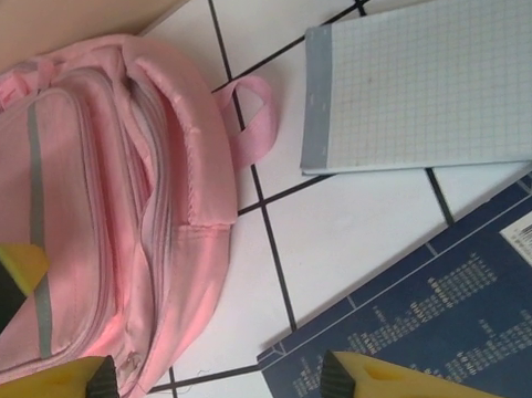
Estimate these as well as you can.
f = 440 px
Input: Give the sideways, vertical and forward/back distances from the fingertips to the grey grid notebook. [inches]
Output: right by 4.9 in, up by 1.3 in, forward by 6.9 in
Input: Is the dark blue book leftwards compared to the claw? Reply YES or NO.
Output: NO
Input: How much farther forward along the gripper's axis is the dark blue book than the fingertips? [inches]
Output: ~3.6 in
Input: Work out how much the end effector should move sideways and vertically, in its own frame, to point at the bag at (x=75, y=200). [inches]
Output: left by 3.9 in, down by 2.3 in
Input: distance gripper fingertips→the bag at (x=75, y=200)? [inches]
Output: ~9.6 in
